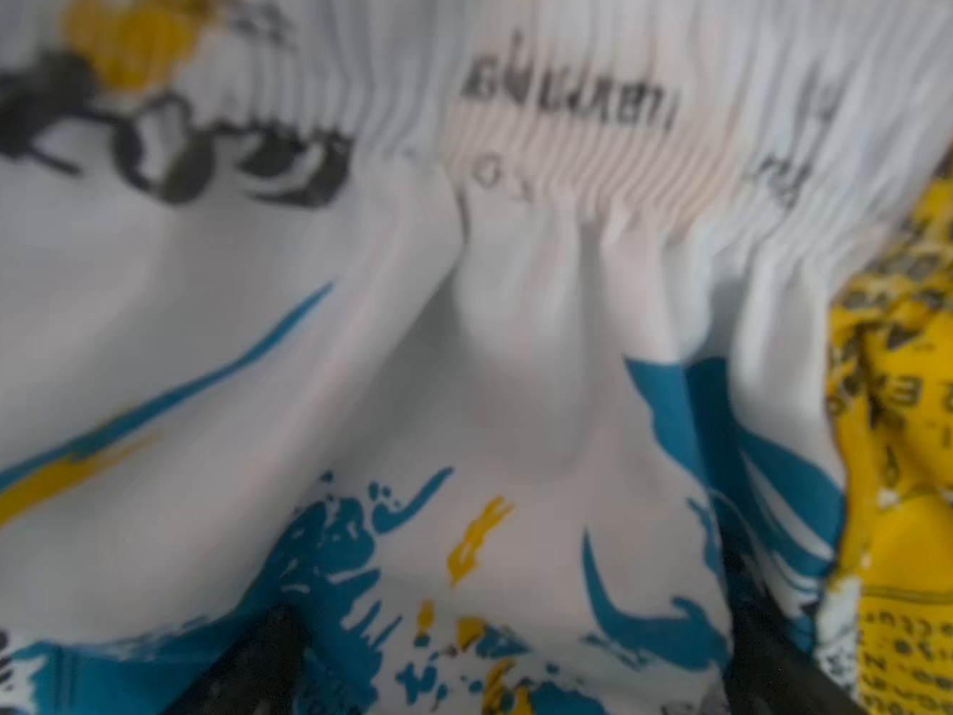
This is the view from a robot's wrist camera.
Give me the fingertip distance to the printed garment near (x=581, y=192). Distance from the claw tips to the printed garment near (x=581, y=192) is estimated at 3.1in.
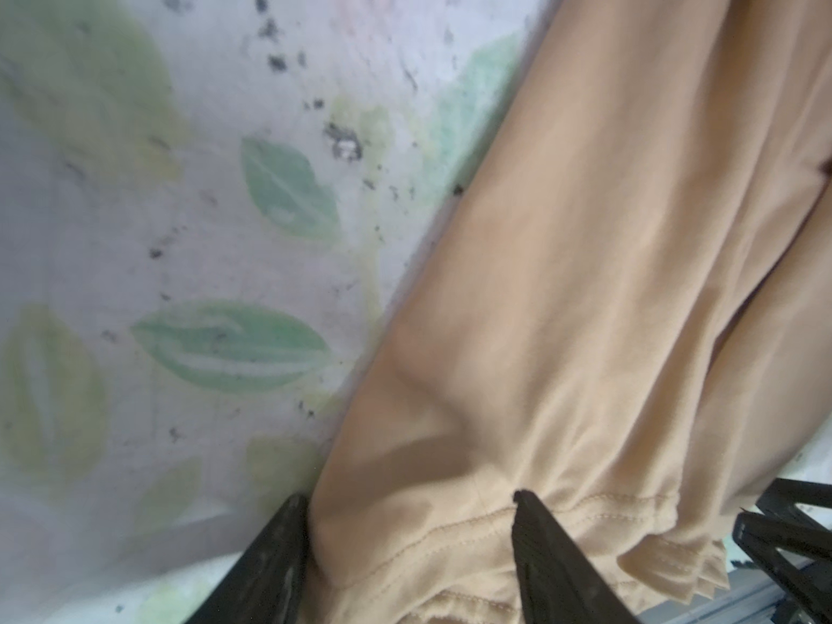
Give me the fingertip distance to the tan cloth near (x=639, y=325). Distance from the claw tips to the tan cloth near (x=639, y=325) is estimated at 3.1in.
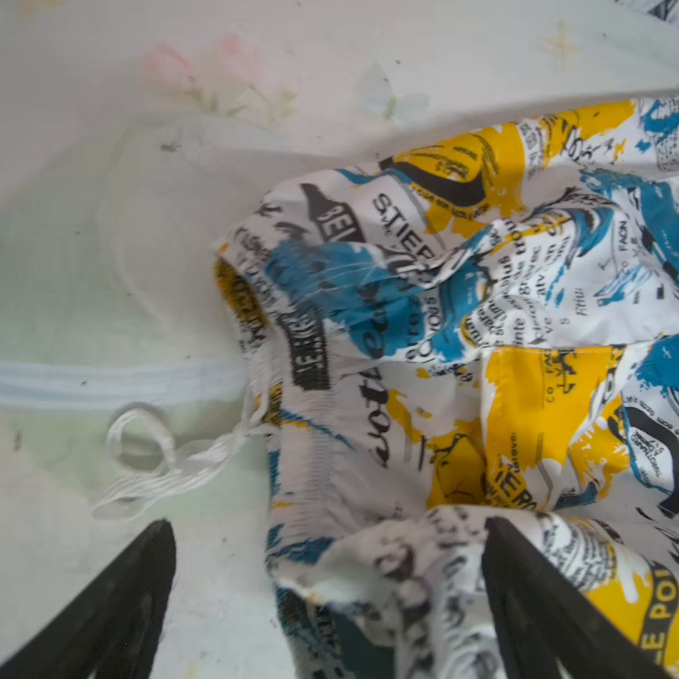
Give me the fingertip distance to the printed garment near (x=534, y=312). Distance from the claw tips to the printed garment near (x=534, y=312) is estimated at 5.9in.
